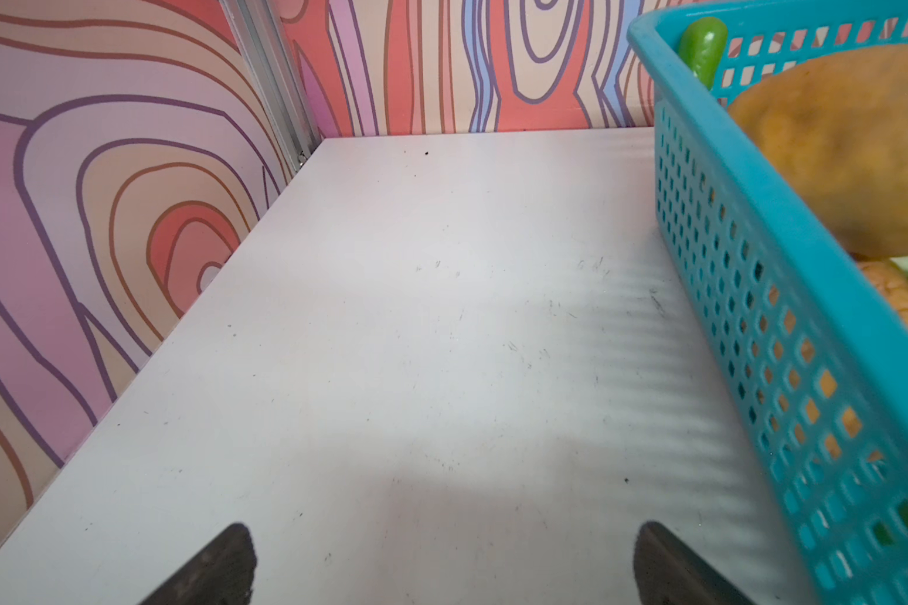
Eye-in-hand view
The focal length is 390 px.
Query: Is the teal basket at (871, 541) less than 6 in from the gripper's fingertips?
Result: yes
